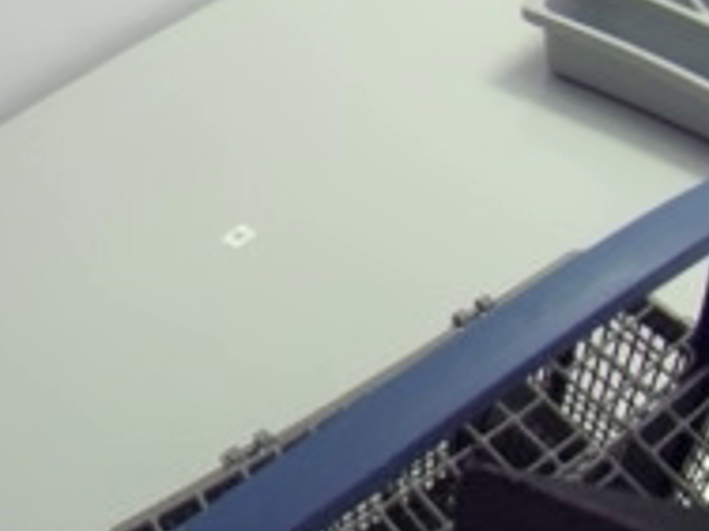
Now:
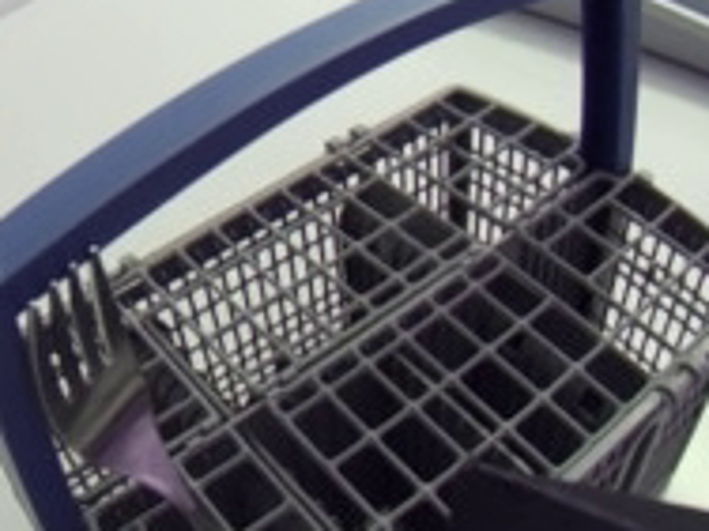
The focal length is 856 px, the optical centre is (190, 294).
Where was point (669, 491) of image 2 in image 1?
out of view
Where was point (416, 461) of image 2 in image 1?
out of view
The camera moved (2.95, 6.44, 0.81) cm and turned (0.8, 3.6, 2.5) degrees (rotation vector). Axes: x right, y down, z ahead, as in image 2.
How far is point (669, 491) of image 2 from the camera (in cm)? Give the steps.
Match in image 1: out of view, so can't triangulate
Depth by eye ≈ 30.6 cm
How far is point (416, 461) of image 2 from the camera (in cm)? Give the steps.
Match in image 1: out of view, so can't triangulate
Depth by eye ≈ 22.4 cm
